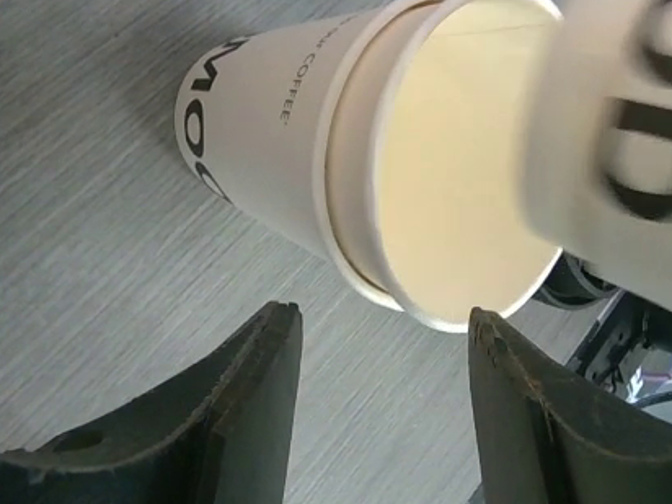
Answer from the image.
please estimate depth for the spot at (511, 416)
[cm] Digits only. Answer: 9.3
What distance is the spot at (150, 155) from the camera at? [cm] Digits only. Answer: 23.6
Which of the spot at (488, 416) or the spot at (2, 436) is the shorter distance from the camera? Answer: spot at (488, 416)
